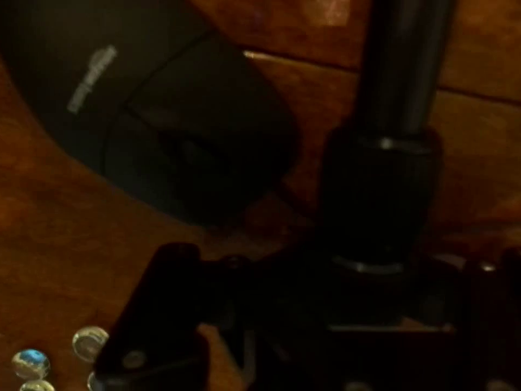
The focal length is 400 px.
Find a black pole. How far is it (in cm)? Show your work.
Position in the image: (409, 22)
Edge pixels: (363, 57), (439, 71)
Size in the image = sqrt((439 - 363)^2 + (71 - 57)^2) = 77 px
Physical size ≈ 1.9 cm
Distance from the camera = focal length * physical size / size in the image = 400 * 1.9 / 77 = 9.9 cm
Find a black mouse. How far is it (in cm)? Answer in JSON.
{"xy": [151, 99], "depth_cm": 10.3}
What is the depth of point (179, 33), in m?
0.10
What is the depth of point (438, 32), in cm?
9.7
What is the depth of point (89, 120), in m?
0.11
